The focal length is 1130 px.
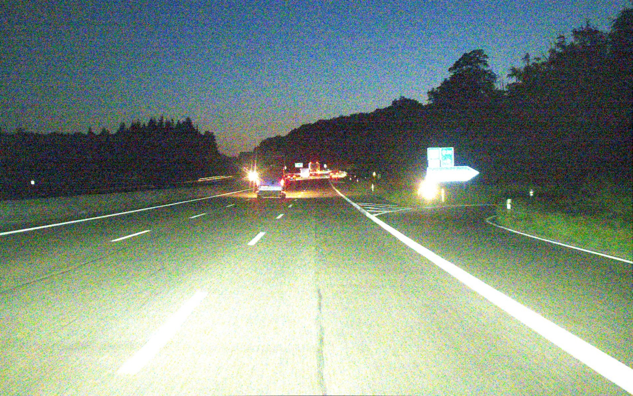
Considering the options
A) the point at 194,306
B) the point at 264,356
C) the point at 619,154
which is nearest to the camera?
the point at 264,356

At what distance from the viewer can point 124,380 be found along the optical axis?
8.54 meters

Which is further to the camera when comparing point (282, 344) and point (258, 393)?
point (282, 344)

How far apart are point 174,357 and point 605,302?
6891mm

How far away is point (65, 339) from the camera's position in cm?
1075

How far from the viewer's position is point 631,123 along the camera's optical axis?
46675mm

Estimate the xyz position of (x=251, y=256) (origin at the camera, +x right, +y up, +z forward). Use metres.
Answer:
(-1.28, -1.24, 22.76)

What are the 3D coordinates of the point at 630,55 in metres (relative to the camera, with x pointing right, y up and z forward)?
(13.40, 5.84, 47.92)

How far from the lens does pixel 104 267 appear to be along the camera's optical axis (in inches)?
759

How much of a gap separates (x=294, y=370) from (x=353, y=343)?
160cm

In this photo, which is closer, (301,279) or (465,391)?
(465,391)

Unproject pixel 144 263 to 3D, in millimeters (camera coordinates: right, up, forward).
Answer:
(-3082, -1258, 20464)

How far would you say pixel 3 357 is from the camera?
9648 mm

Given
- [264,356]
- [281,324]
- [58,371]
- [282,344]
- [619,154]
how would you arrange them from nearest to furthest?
1. [58,371]
2. [264,356]
3. [282,344]
4. [281,324]
5. [619,154]

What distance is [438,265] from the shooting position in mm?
20600

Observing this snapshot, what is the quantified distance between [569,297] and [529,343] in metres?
4.51

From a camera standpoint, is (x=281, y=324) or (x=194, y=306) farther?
(x=194, y=306)

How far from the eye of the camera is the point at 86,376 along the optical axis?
8771 millimetres

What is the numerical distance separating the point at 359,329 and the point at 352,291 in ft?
12.6

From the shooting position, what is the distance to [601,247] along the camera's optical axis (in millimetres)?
26037

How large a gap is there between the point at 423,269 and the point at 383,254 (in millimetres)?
3843

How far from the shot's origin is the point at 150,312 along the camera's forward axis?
13.1 metres

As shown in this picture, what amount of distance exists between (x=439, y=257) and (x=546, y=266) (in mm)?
2887
